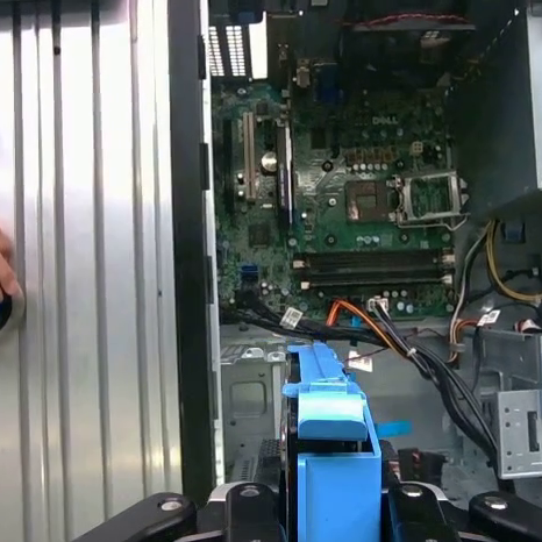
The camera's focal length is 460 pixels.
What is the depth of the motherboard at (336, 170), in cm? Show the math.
Physical size ≈ 20.2 cm
Edge pixels: (335, 297), (337, 98)
Size in pixels = sqrt((337 - 335)^2 + (297 - 98)^2) = 199 px
Distance from the camera = focal length * physical size / size in pixels = 460 * 20.2 / 199 = 46.7 cm
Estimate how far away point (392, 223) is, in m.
0.465
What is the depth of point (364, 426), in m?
0.117
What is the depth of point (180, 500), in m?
0.107
